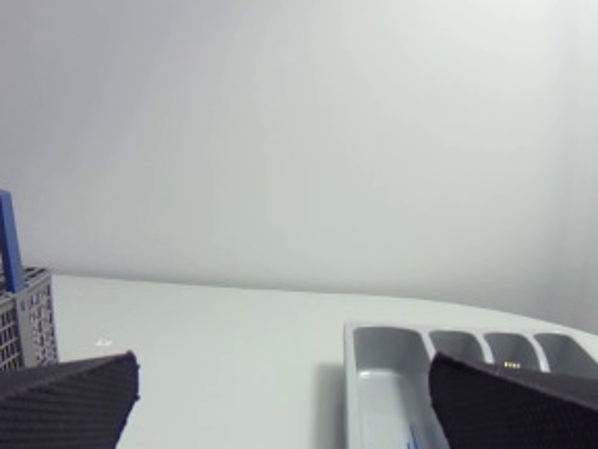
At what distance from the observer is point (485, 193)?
2.631 ft

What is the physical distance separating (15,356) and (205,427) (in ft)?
0.616

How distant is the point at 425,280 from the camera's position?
2.724ft

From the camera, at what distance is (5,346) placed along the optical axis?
344mm

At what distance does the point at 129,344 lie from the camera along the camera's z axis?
1.788 ft

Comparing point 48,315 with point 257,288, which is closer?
point 48,315

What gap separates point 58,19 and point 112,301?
0.524 metres

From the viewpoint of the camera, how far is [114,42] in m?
0.741

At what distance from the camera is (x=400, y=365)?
51.0 centimetres

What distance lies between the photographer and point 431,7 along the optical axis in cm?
73.9

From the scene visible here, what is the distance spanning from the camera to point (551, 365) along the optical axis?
1.638 feet

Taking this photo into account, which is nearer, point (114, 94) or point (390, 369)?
point (390, 369)

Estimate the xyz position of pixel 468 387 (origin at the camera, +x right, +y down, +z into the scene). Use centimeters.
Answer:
(3.3, 3.1, 8.3)

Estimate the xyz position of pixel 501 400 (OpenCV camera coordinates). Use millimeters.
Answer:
(35, 30, 71)

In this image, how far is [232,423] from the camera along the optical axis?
404mm

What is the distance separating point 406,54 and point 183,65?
0.380 meters

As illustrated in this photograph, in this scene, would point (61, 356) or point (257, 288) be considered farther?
point (257, 288)

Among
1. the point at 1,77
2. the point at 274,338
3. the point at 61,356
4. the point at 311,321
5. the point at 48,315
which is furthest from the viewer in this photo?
the point at 1,77

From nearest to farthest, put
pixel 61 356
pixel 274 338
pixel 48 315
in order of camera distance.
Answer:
pixel 48 315, pixel 61 356, pixel 274 338

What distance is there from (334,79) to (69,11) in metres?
0.501

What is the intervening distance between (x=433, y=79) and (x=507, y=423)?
2.548ft

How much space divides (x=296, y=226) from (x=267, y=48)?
0.308m

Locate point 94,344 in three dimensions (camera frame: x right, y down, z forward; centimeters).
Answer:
(-25.5, 14.8, 53.3)
